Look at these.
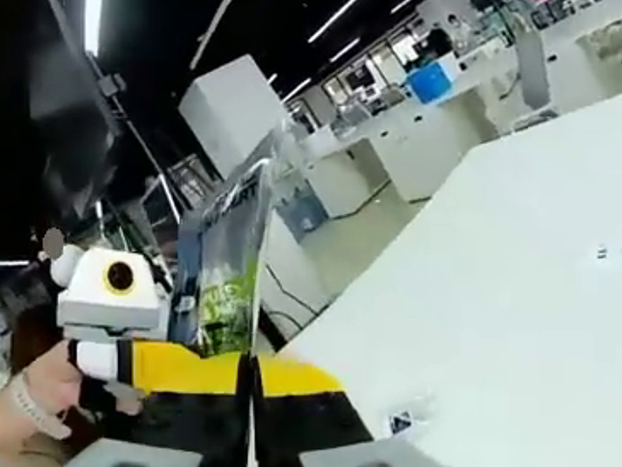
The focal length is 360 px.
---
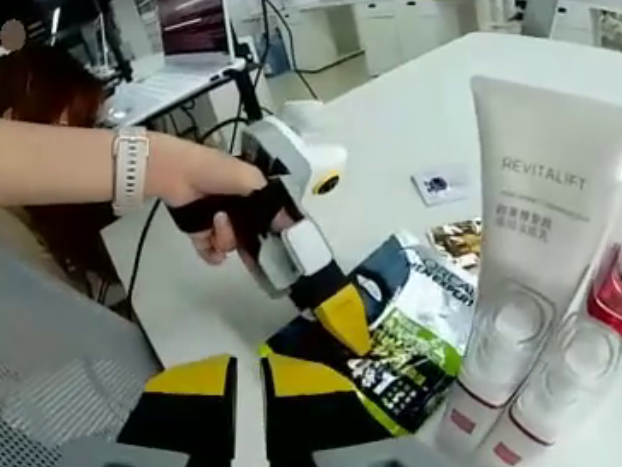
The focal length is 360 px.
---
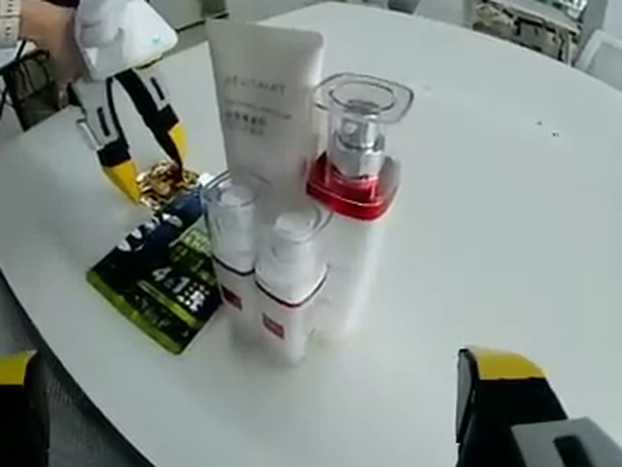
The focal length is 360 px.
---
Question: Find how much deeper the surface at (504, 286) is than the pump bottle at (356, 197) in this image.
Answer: 0.11m, approximately.

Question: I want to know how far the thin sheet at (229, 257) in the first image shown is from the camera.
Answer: The depth is 0.17m.

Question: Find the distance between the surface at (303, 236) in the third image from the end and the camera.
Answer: It's about 3.88m away.

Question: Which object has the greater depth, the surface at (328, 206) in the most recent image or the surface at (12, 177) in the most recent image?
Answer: The surface at (12, 177) in the most recent image is further away.

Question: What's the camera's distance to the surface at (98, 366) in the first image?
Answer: Depth: 0.18m.

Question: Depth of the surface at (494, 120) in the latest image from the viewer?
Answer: 0.46m, roughly.

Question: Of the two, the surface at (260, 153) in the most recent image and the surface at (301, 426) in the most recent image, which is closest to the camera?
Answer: Going with the surface at (260, 153) in the most recent image.

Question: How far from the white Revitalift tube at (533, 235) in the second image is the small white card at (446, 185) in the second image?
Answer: 0.27m

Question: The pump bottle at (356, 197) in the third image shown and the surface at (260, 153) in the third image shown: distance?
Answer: Somewhere around 0.05m.

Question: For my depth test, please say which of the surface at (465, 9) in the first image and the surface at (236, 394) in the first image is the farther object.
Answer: I think the surface at (465, 9) in the first image.

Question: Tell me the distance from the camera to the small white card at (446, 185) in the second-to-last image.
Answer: About 0.37m from the camera.

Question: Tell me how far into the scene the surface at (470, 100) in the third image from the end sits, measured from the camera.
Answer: Its depth is about 2.46m.

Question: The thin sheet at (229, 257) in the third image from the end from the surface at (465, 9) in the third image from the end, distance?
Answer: ~5.74m

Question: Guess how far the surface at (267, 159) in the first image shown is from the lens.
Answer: Depth: 0.16m.

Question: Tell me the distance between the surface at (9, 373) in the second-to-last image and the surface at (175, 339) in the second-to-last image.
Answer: About 0.15m.

